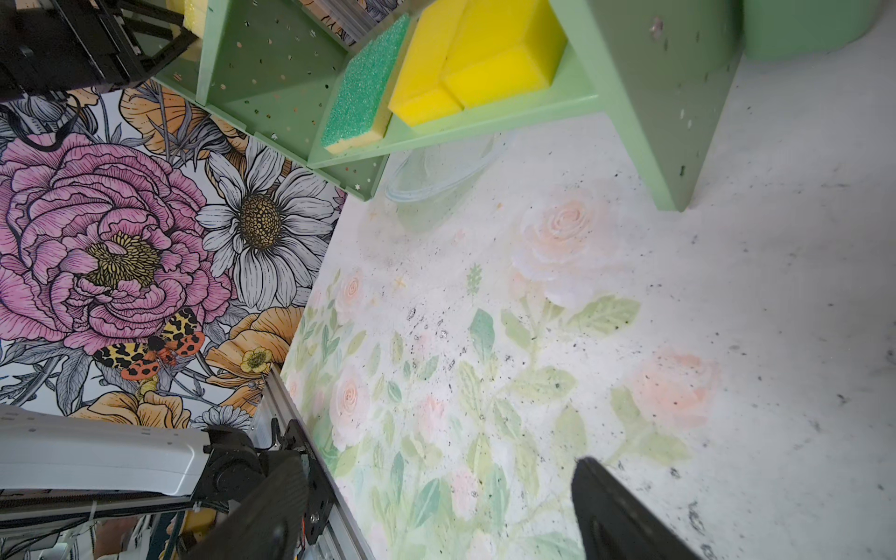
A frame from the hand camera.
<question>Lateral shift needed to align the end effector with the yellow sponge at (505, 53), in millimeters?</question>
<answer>Roughly 37 mm to the right.</answer>
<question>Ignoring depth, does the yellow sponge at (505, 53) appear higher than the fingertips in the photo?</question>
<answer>Yes.</answer>
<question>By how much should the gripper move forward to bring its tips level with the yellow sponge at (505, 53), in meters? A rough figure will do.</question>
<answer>Roughly 0.14 m ahead of the tips.</answer>
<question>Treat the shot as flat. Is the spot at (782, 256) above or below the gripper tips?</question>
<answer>In the shot, the spot at (782, 256) is above the gripper tips.</answer>
